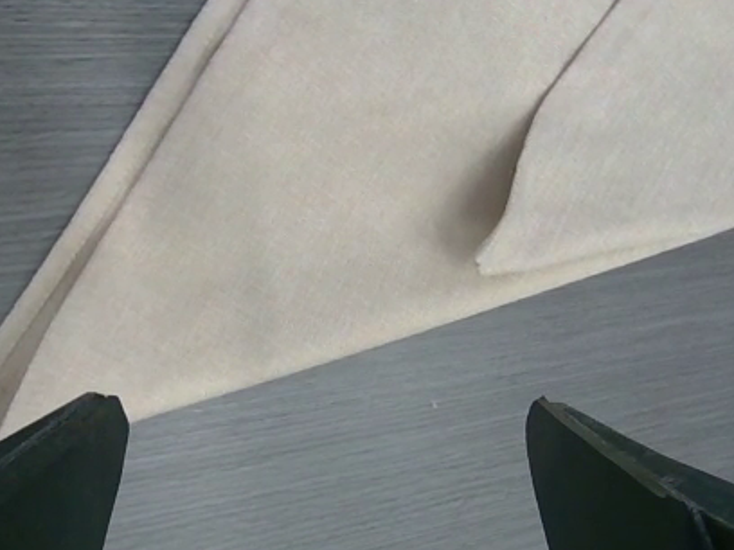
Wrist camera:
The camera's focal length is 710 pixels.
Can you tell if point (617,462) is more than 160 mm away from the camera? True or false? False.
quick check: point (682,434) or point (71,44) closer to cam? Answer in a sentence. Between point (682,434) and point (71,44), the lens is nearest to point (71,44).
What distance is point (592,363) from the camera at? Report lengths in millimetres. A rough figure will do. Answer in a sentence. In camera coordinates, point (592,363) has a depth of 385 mm.
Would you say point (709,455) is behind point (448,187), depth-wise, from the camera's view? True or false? True.
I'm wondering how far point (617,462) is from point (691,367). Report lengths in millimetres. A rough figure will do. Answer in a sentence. The distance from point (691,367) to point (617,462) is 345 mm.
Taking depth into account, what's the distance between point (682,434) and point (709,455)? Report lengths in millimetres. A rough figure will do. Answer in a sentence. Point (709,455) lies at a distance from point (682,434) of about 29 mm.
